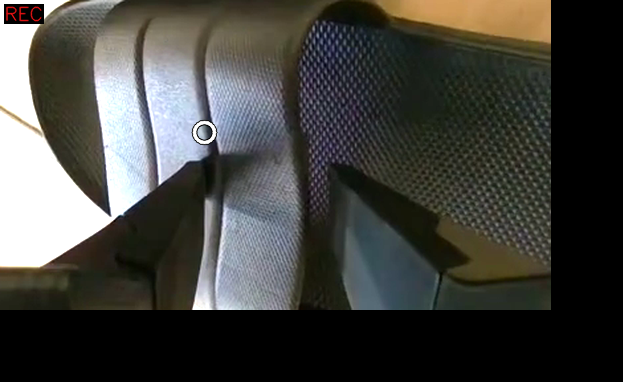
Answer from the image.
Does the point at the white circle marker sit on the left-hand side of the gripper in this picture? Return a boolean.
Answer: True
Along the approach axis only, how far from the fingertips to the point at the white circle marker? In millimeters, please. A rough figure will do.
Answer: Around 10 mm forward.
